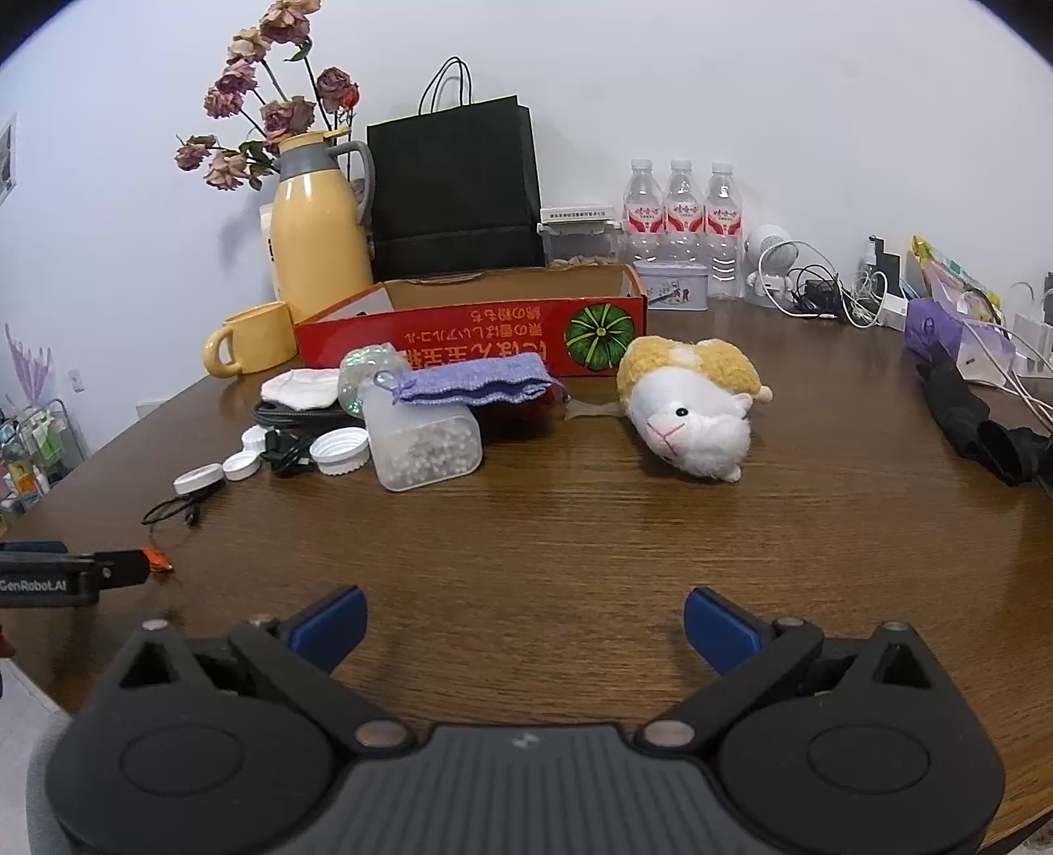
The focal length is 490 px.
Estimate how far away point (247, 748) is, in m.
0.046
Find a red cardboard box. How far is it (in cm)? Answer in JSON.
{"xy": [576, 316], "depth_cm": 38.6}
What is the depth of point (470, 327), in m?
0.402
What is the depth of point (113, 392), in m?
1.110
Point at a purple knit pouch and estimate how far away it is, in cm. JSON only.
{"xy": [520, 378], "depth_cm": 28.2}
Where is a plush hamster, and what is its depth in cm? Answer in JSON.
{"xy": [689, 399], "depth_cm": 25.2}
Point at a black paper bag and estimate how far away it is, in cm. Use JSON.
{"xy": [459, 197], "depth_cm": 63.0}
